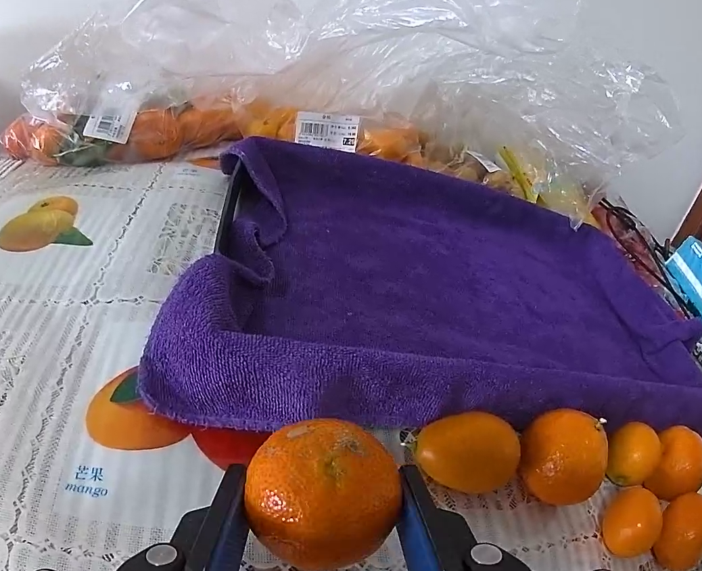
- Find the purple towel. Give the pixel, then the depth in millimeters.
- x=431, y=299, 237 millimeters
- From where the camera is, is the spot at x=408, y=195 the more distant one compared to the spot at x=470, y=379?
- Yep
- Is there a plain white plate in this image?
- Nope
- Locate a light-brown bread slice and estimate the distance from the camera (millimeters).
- Not in the image
